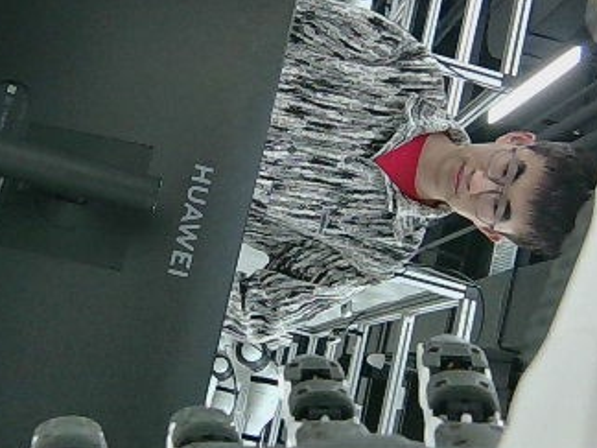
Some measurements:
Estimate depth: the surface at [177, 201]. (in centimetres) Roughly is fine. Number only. 76
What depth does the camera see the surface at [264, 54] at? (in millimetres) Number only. 807
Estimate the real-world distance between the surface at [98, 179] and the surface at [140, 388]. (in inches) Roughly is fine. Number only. 7
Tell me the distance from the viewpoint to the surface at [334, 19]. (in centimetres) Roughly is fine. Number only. 147
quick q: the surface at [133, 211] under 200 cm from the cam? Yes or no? Yes
